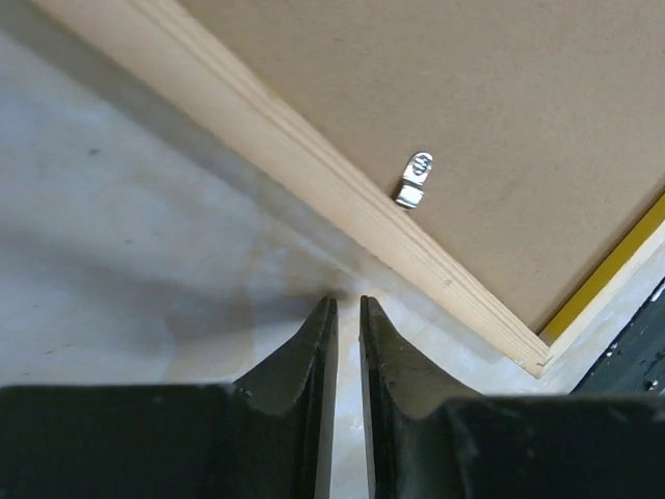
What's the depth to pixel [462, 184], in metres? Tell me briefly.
Pixel [462, 184] has a depth from the camera of 0.140 m.
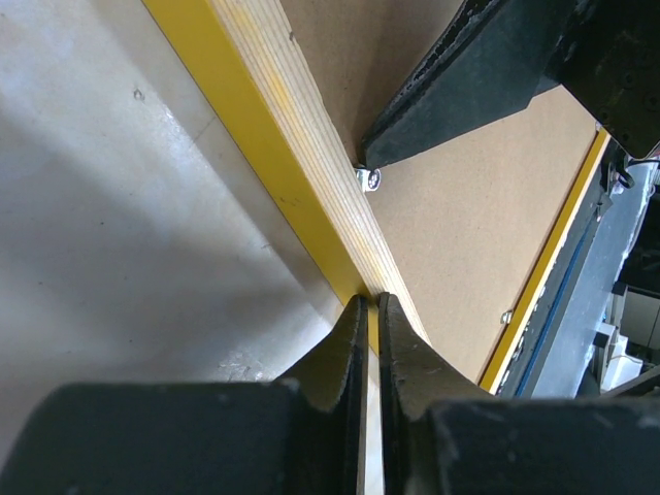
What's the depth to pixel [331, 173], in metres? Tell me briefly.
Pixel [331, 173] has a depth from the camera of 0.112 m.
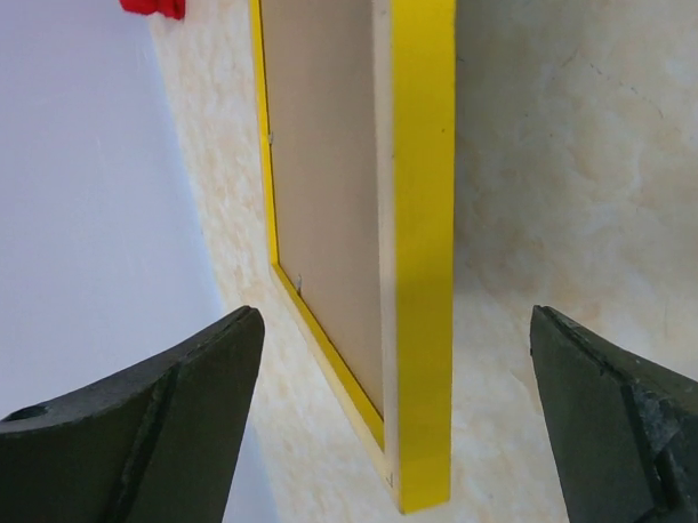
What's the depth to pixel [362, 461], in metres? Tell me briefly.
Pixel [362, 461] has a depth from the camera of 0.443 m.
